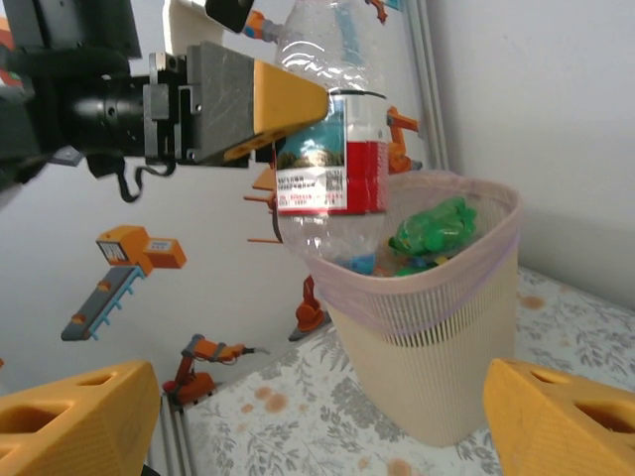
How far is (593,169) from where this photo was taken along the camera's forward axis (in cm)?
64.0

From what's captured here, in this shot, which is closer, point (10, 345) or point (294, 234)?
point (294, 234)

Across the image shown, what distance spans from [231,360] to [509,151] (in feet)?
2.343

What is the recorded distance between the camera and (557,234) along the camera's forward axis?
2.481 feet

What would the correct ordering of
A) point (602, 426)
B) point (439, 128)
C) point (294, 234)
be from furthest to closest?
point (439, 128), point (294, 234), point (602, 426)

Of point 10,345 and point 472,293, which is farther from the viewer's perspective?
point 10,345

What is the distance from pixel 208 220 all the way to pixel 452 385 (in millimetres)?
491

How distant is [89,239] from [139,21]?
1.146 feet

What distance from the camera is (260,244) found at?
2.557 feet

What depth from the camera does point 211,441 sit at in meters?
0.645

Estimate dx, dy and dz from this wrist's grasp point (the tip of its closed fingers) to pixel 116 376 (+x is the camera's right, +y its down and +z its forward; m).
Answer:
(-0.043, -0.005, -0.012)

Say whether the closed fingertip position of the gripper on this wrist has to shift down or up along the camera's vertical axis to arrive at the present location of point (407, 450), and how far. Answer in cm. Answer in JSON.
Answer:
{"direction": "down", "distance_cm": 26.2}

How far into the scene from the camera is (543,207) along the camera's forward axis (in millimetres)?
760

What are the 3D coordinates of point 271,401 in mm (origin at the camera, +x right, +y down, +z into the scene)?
(-83, 289, 686)

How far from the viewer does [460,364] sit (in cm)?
44.0

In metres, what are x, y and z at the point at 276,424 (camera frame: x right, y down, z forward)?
(-0.069, 0.308, 0.638)

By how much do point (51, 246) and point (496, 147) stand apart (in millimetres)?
841

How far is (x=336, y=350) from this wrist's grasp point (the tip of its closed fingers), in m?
0.685

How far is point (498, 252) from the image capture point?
0.418 metres

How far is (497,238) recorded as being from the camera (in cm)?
40.8

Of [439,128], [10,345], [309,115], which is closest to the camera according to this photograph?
[309,115]

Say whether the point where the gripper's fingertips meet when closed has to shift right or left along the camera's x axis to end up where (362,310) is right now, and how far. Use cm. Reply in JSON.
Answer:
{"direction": "right", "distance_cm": 4.9}

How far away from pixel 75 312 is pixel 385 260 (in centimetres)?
53.2

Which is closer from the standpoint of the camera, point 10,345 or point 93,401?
point 93,401

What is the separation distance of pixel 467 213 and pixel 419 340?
201 mm

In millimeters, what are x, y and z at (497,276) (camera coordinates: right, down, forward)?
(200, 43, 434)

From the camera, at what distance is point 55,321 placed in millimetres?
652
